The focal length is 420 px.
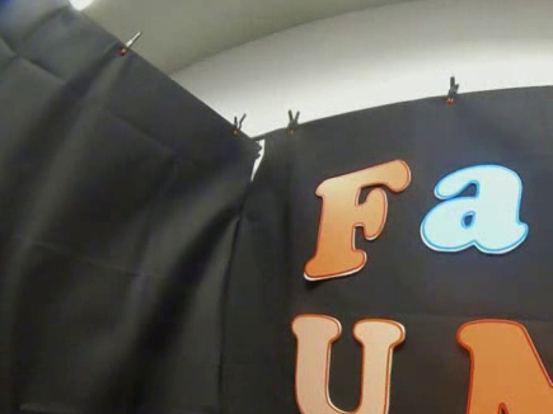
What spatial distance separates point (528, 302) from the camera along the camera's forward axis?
0.646 meters

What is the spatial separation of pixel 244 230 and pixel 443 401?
894mm

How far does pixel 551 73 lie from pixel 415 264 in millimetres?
810

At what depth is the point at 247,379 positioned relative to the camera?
1096 mm

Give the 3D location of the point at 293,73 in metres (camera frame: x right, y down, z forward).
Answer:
(0.010, -0.988, 2.645)

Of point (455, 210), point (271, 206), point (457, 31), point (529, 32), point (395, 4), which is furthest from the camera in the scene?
point (395, 4)

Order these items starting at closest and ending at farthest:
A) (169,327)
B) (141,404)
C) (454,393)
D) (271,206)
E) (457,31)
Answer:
(454,393) < (141,404) < (169,327) < (271,206) < (457,31)

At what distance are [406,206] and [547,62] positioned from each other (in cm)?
125.4

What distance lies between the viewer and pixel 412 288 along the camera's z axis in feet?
2.787

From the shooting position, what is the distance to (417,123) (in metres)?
1.129

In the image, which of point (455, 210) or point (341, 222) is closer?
point (455, 210)

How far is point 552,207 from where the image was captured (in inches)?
28.03

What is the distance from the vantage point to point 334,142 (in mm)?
1336

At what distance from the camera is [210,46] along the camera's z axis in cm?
360.8

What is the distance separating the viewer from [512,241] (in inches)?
28.92

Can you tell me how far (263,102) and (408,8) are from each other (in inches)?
44.17

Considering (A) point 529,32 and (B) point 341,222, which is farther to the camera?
(A) point 529,32

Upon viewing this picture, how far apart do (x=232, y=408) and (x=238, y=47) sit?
11.329 feet

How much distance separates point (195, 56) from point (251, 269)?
3.258m

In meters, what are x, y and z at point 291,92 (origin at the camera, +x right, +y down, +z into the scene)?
(0.023, -0.787, 2.492)

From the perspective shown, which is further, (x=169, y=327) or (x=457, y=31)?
(x=457, y=31)

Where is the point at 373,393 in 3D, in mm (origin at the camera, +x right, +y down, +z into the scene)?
(183, 450, 792)

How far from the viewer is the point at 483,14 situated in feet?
6.501
